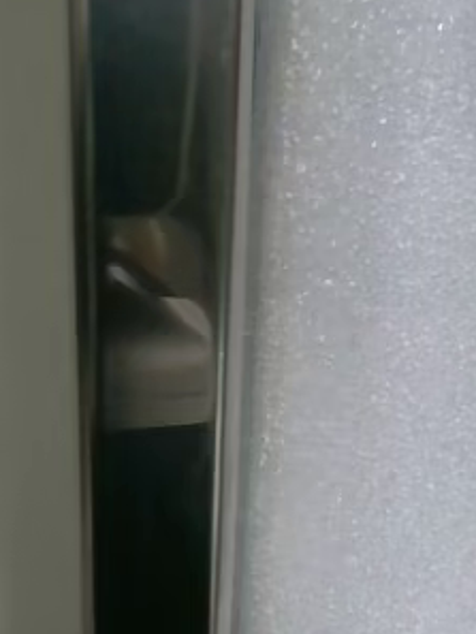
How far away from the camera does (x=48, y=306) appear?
10.4 centimetres

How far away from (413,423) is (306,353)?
0.062 ft

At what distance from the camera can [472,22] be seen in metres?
0.101

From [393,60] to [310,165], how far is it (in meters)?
0.015

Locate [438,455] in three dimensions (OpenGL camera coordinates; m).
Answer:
(0.028, -0.019, -0.120)

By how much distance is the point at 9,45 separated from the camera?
93mm

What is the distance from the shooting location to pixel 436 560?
0.125 meters

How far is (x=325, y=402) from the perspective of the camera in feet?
0.374

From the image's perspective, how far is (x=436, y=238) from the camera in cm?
10.9

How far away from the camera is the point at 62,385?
0.352ft

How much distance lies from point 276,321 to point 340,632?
0.168 feet

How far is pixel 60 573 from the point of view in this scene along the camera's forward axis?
116 mm

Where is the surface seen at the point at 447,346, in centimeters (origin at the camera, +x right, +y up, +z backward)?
(2.7, -0.4, -11.4)

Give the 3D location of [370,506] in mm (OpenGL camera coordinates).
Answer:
(18, -27, -120)

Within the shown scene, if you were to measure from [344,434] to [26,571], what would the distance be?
48 millimetres

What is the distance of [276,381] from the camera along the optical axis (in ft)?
0.366
